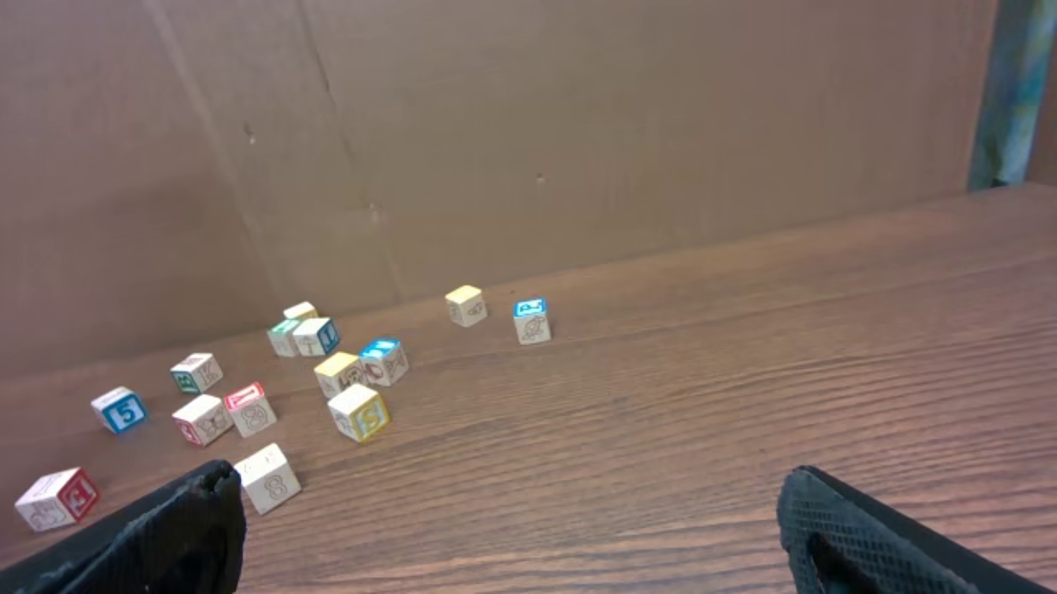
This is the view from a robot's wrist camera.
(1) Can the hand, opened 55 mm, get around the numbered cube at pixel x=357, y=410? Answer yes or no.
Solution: yes
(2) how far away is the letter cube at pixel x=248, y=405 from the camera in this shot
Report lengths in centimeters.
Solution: Roughly 45.1 cm.
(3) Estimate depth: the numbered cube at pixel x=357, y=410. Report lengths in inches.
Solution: Estimated at 16.0 in.
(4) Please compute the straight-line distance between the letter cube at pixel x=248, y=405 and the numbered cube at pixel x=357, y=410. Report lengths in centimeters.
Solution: About 11.5 cm apart.
